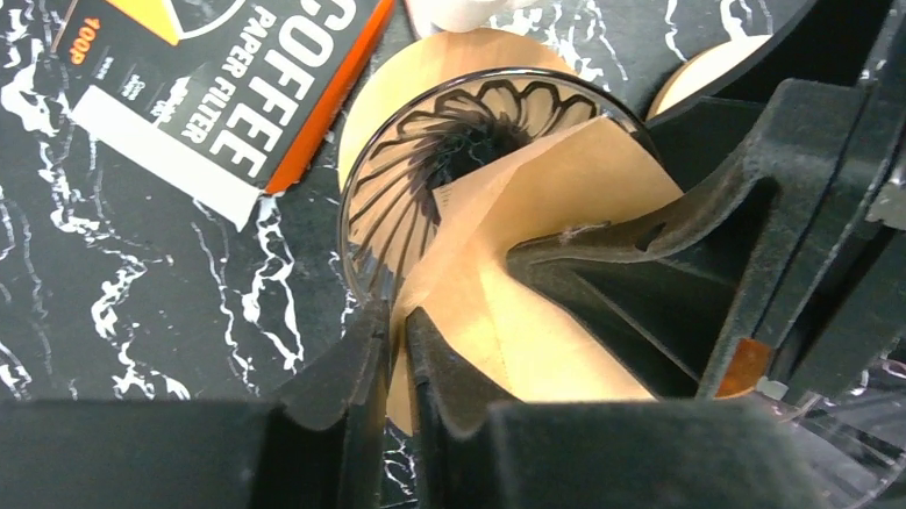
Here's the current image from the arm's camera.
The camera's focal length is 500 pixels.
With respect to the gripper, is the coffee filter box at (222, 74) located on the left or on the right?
left

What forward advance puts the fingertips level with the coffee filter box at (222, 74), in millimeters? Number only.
160

